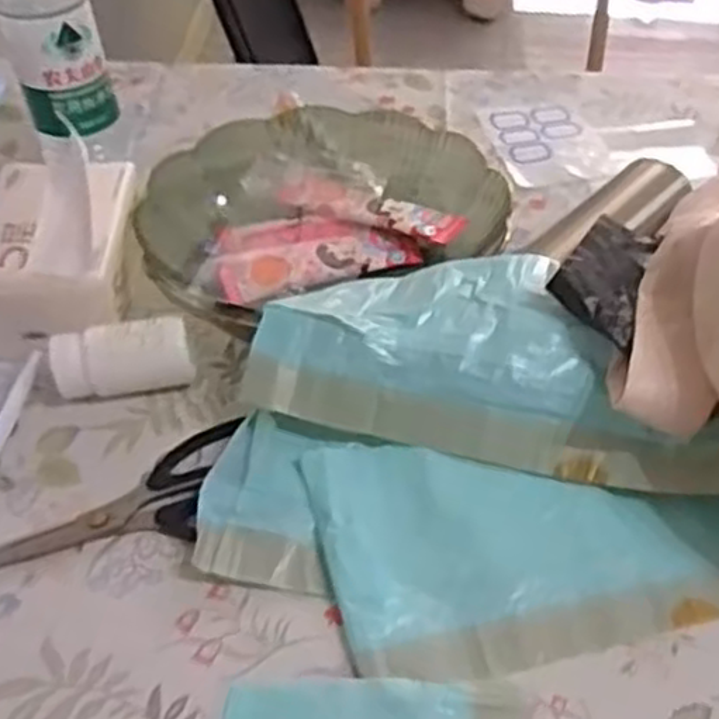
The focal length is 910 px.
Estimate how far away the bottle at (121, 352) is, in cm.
54.6
